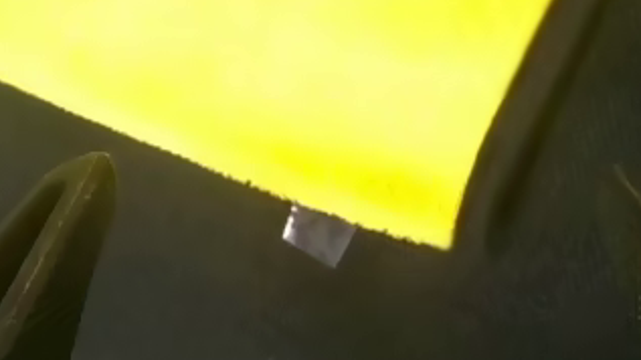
- Estimate depth: the yellow towel at pixel 223,5.
- 159 millimetres.
- Which of point 142,344 and point 358,25 is at the front, depth-wise?
- Point 358,25.
- Compute the depth of point 302,55 in camera coordinates.
- 158 millimetres.
- From the camera's point of view, is point 431,292 more than 230 millimetres away?
- No.
- How far into the scene is point 455,47, counting from the camera?
- 150 millimetres.
- Along the viewing direction, how far away is point 79,197?
- 100 millimetres.
- What distance is point 381,187 from the camera at?
- 161 millimetres.
- What is the distance between the yellow towel at pixel 223,5 and point 455,47, measured point to point?
- 56 millimetres.
